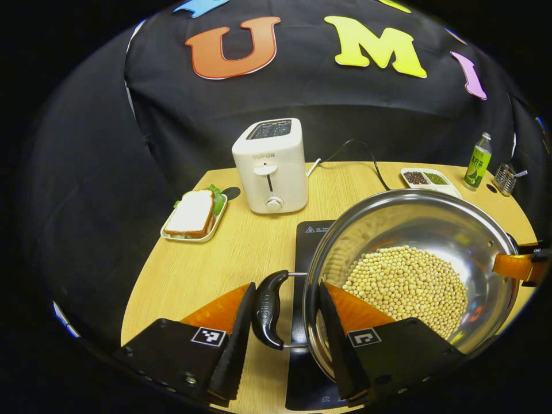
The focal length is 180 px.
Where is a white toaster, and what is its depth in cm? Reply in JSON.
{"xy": [267, 147], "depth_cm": 25.8}
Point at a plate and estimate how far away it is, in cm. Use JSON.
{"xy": [193, 240], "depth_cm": 30.0}
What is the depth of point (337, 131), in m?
0.504
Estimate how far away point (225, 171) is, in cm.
52.7
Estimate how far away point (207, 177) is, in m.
0.508
